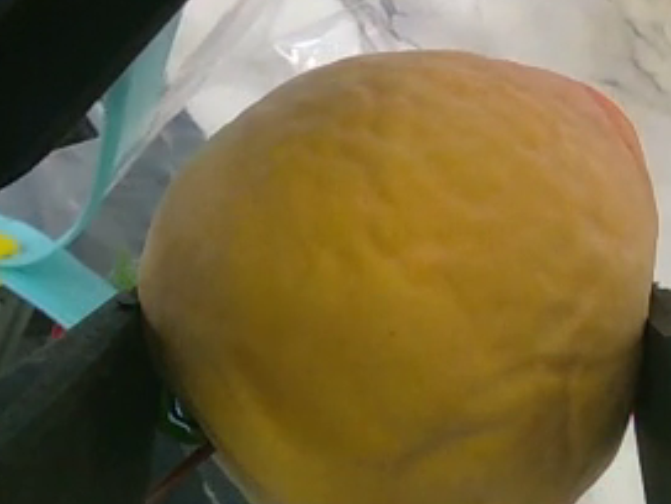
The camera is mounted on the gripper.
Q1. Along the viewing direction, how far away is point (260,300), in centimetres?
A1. around 11.6 centimetres

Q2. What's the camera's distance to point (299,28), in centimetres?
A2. around 40.7 centimetres

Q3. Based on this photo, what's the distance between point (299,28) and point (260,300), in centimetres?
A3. around 30.7 centimetres

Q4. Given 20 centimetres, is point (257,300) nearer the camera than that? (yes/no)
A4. yes

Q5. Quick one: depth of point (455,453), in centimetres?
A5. around 11.5 centimetres

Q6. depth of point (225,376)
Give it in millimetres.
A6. around 120 millimetres

